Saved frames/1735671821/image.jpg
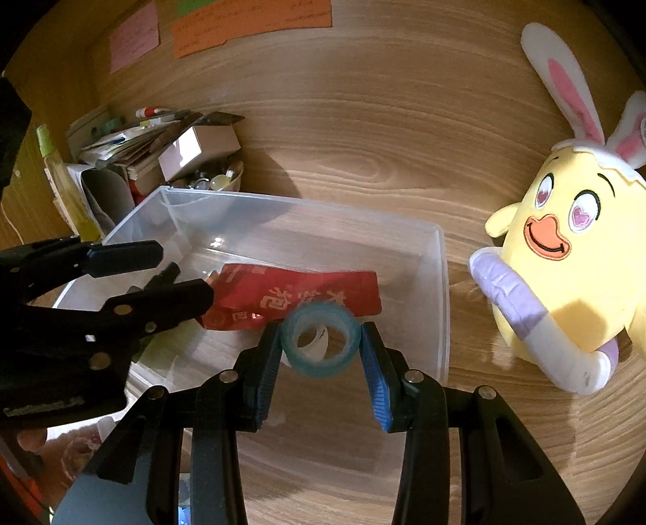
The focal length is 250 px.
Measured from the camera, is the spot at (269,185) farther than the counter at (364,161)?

yes

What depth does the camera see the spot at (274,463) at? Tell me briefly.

Around 121mm.

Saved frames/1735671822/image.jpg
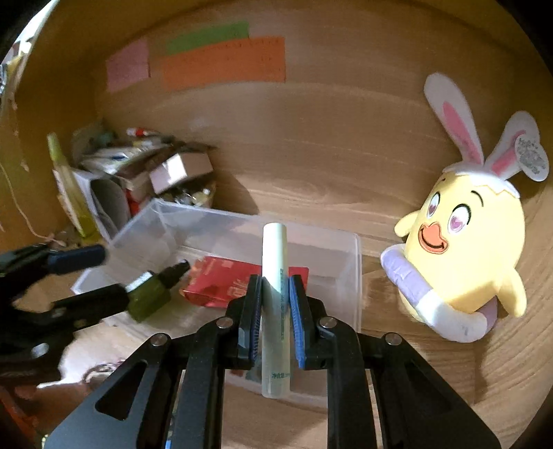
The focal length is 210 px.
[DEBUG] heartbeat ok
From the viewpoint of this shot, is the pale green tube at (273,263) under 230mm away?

yes

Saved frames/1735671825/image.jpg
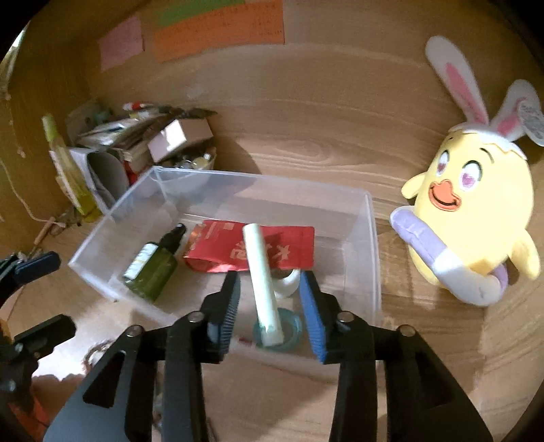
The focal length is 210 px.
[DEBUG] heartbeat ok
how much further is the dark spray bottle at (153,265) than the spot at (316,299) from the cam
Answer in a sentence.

The dark spray bottle at (153,265) is farther by 88mm.

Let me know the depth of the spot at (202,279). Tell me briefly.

Looks like 210mm.

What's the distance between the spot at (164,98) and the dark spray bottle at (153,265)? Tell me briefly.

Estimated: 278mm.

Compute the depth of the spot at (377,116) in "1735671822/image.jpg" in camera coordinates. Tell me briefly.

Close to 205mm.

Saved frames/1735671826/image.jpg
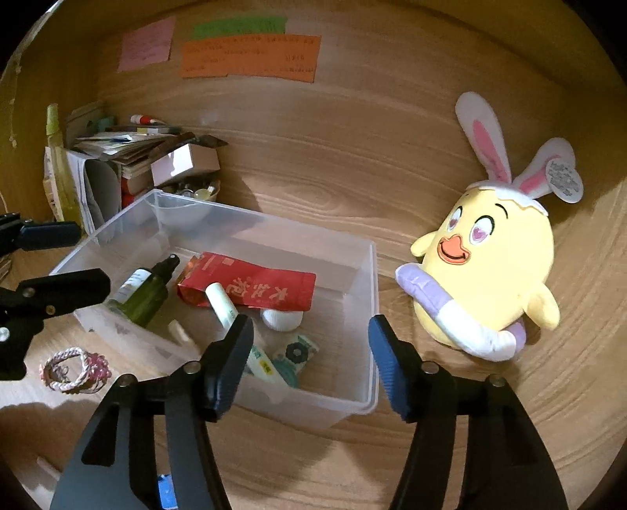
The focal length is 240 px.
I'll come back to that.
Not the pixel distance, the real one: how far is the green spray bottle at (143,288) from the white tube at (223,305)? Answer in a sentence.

My estimate is 75mm.

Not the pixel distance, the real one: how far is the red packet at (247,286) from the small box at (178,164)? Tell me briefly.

Roughly 180mm in a straight line.

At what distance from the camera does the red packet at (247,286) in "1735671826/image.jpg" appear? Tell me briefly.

Estimated at 218mm.

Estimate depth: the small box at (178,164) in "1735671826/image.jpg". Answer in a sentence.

The small box at (178,164) in "1735671826/image.jpg" sits about 252mm away.

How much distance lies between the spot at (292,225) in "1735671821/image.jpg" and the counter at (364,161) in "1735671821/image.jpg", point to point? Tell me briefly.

112mm or so.

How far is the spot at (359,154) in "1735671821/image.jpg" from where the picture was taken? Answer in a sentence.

It's 234mm away.

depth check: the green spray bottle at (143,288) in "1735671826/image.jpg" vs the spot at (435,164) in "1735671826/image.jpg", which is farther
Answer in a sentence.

The spot at (435,164) in "1735671826/image.jpg" is further.

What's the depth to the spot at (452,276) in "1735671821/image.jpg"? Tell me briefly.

Roughly 220mm.

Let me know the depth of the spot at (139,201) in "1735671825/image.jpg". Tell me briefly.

217mm, roughly.

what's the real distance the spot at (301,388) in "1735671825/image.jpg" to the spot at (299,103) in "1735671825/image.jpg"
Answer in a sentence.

It's about 306mm.

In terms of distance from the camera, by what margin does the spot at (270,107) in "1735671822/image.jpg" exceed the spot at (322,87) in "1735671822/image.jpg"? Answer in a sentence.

My estimate is 36mm.

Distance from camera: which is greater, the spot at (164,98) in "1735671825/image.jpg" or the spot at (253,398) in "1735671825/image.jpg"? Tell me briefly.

The spot at (164,98) in "1735671825/image.jpg", by depth.

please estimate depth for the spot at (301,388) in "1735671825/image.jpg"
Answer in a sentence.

Its depth is about 133mm.

